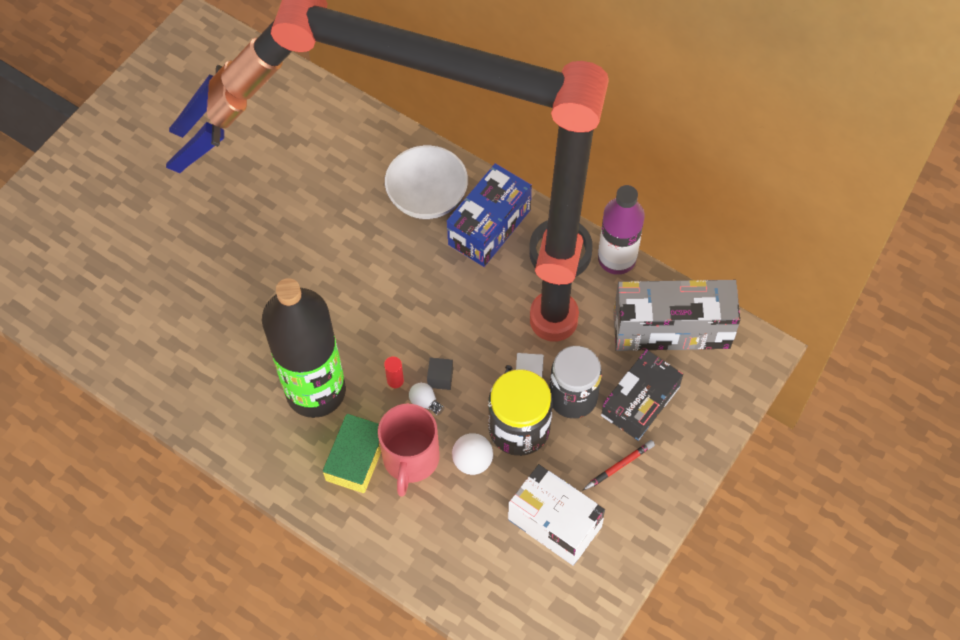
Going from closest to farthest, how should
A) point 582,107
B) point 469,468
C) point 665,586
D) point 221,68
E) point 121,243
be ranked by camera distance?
point 582,107 → point 221,68 → point 469,468 → point 121,243 → point 665,586

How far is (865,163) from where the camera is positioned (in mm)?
2106

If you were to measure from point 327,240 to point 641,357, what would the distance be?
0.514 meters

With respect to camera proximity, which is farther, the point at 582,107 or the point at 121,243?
the point at 121,243

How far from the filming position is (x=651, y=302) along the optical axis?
6.608 feet

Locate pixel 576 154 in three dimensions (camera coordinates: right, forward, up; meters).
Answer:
(0.113, 1.672, 0.194)

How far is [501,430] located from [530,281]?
0.943 feet

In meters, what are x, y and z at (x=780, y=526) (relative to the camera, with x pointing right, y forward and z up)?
(0.594, 2.824, -0.408)

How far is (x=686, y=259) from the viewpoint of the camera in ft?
8.645

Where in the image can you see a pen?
(620, 464)

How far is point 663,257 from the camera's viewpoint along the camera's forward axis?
2.680m

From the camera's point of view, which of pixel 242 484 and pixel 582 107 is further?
pixel 242 484

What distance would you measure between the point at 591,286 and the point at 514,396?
28.3cm

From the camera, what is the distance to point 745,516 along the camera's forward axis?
2.834 m

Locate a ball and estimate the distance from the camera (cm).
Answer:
(472, 453), 195.8 cm

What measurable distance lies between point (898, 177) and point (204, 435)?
1.071 meters

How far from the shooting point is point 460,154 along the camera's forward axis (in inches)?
88.27

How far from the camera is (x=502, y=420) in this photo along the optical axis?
6.314 feet

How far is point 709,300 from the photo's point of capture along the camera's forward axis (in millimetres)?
2015
